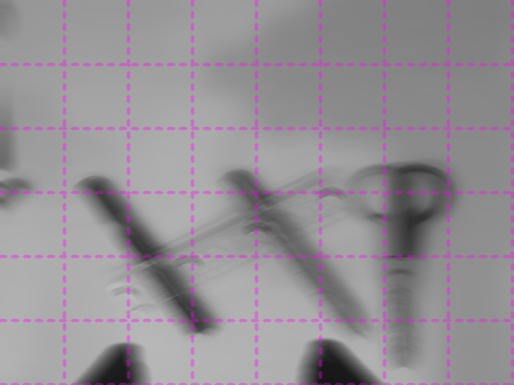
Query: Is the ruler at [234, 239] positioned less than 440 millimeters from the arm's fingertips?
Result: yes
